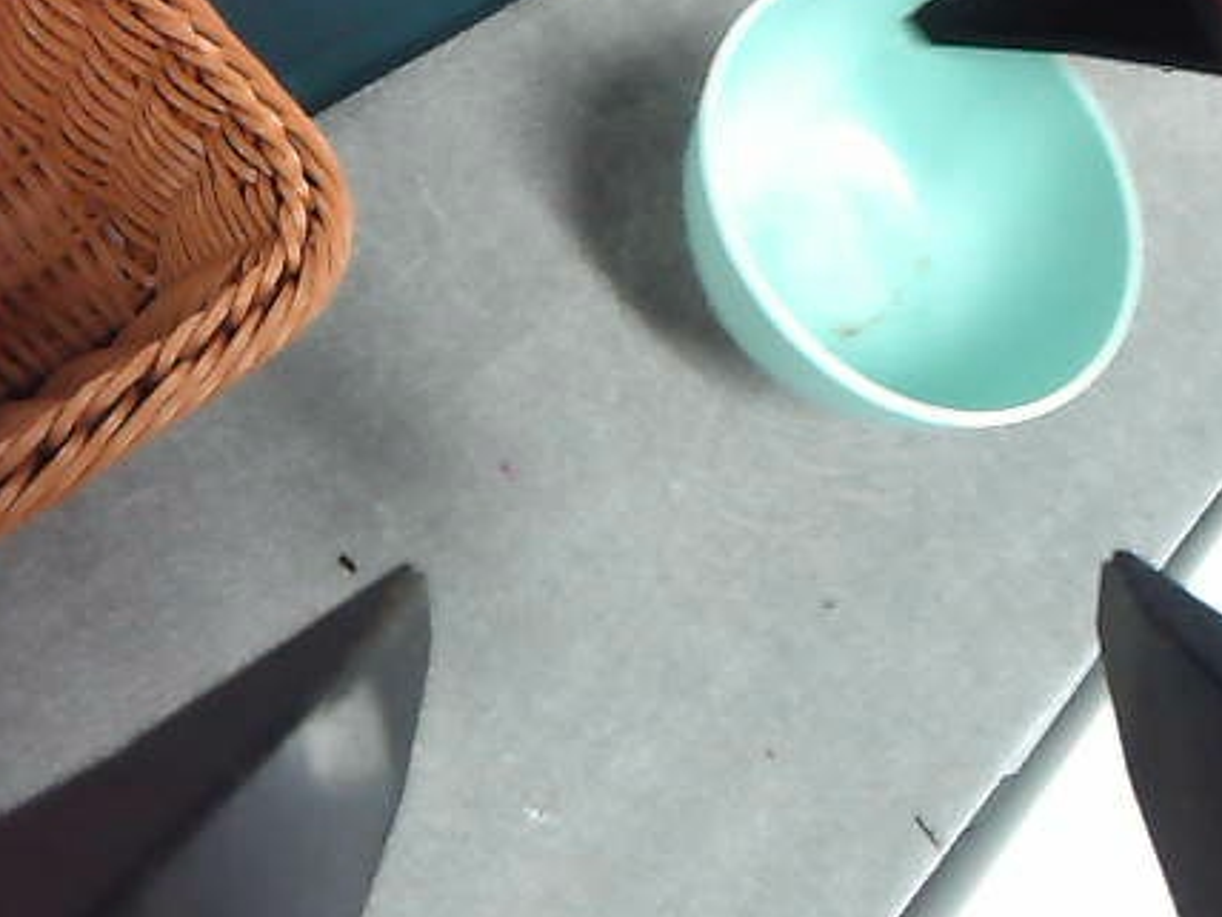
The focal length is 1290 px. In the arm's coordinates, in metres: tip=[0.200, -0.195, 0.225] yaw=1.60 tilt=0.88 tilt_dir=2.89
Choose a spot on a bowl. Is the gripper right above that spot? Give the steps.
Bowl: at (915, 195)
Where the gripper would land: (497, 809)
Offset right in the picture ≈ 0.103 m
Offset up in the picture ≈ 0.167 m
Picture right, in the arm's axes = (cos(yaw), sin(yaw)) = (cos(1.60), sin(1.60)) = (-0.029, 1.000)
Picture up, in the arm's axes = (-sin(yaw), cos(yaw)) = (-1.000, -0.029)
Move = offset right · picture right + offset up · picture up = 0.103 · (-0.029, 1.000) + 0.167 · (-1.000, -0.029) = (-0.170, 0.098) m
Target = tip + move = (0.200, -0.195) + (-0.170, 0.098) = (0.030, -0.097) m
Length of the move = √((-0.170)² + 0.098²) = 0.196 m
Lined up (within 0.02 m)? 0.196 ≥ 0.02, so no
